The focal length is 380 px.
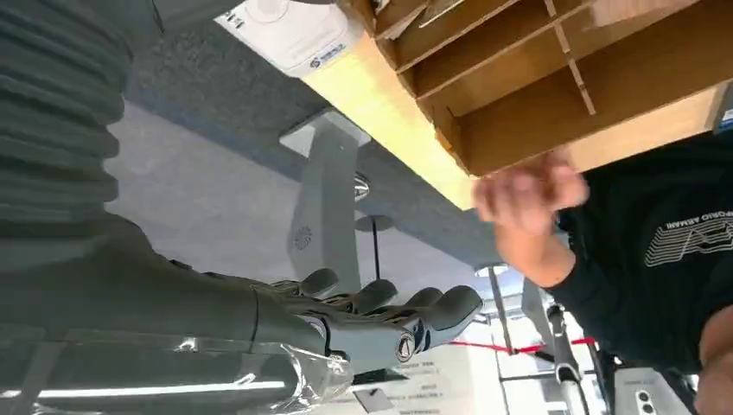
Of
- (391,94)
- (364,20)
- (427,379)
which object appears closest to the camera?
(364,20)

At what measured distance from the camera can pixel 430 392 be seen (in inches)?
191.77

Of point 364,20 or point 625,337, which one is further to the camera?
point 625,337

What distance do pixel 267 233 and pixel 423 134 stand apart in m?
2.393

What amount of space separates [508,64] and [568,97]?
0.158 feet

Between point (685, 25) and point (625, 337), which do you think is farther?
point (625, 337)

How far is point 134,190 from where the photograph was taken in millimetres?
2067

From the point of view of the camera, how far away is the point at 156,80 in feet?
4.524

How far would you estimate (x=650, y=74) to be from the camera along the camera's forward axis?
0.235 m

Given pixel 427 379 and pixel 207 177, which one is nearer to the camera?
pixel 207 177

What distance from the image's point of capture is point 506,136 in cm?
28.3

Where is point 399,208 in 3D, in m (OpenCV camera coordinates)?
(0.225, -0.009, 2.590)

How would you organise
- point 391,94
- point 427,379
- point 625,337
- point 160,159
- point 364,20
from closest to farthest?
1. point 364,20
2. point 391,94
3. point 625,337
4. point 160,159
5. point 427,379

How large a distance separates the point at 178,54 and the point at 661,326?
1.511m

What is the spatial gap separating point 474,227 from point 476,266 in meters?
1.172

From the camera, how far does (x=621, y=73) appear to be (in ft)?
0.804

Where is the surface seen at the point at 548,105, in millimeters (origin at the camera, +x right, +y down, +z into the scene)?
(131, -76, 270)

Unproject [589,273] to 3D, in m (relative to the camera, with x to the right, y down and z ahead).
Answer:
(0.397, 0.114, 0.665)

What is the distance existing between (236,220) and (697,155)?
2.339 metres

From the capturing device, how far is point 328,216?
1451 mm

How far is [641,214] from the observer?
0.696 m

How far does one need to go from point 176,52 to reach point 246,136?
49.4 centimetres

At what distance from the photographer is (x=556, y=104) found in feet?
0.873
